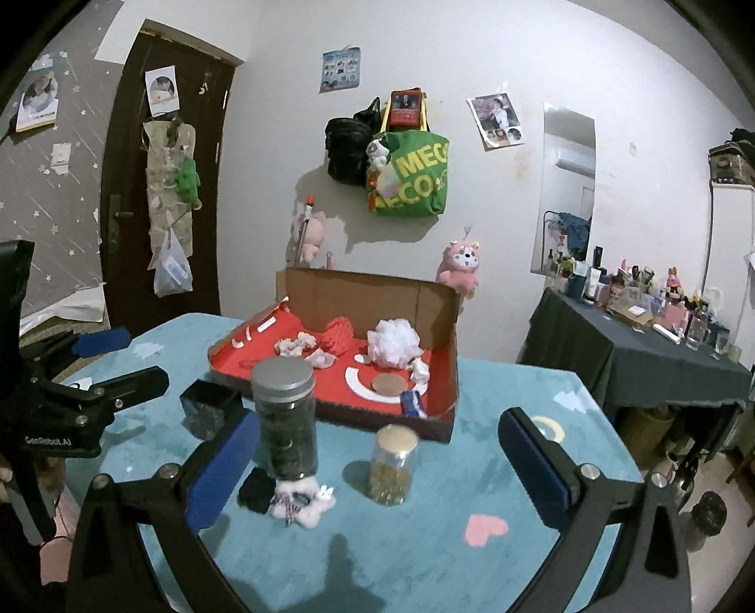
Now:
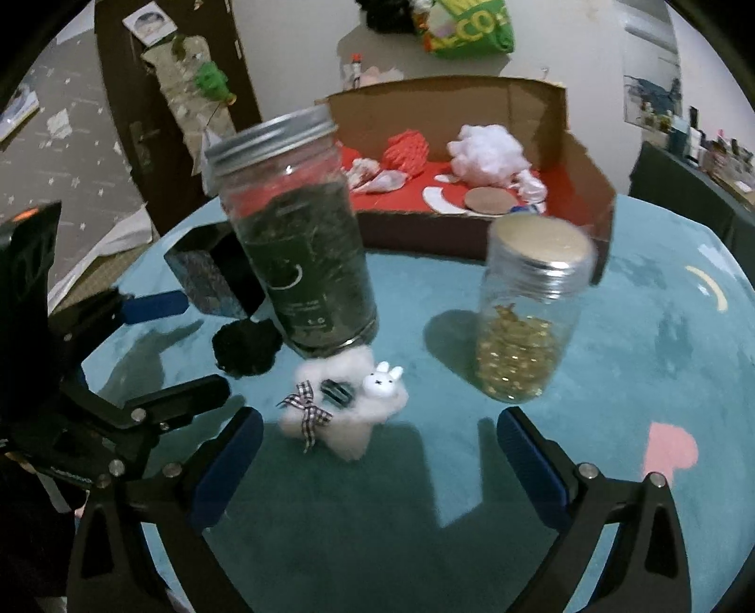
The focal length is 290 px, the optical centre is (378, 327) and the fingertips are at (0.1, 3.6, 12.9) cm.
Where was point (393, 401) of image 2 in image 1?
[329, 503]
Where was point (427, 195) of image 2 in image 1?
[347, 376]
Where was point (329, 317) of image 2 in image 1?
[298, 463]
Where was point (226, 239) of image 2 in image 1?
[231, 403]
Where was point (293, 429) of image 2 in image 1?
[281, 514]
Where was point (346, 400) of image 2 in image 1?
[306, 502]
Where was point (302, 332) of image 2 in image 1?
[283, 468]
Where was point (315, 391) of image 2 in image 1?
[290, 497]
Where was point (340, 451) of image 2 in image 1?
[305, 523]
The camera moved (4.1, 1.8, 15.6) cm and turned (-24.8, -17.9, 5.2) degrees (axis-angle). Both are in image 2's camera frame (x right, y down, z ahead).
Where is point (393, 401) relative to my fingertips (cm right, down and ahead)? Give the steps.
Same point in image 1: (329, 503)
Lens distortion: too large to triangulate
Depth ~ 12.7 cm
Right of the camera ~ 0.7 cm
Down from the camera ~ 3.4 cm
Offset = (right, down, depth) - fingertips = (0.7, 3.4, 12.7) - (0.1, 3.6, 12.9) = (0.6, -0.2, -0.2) cm
Between the fingers? yes
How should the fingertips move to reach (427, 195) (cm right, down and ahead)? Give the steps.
Same point in image 1: (347, 376)
Lens distortion: too large to triangulate
Depth ~ 28.6 cm
Right of the camera ~ 5.2 cm
Down from the camera ~ -14.1 cm
Offset = (right, down, depth) - fingertips = (5.2, -14.1, 28.6) - (0.1, 3.6, 12.9) = (5.1, -17.7, 15.7) cm
Between the fingers? no
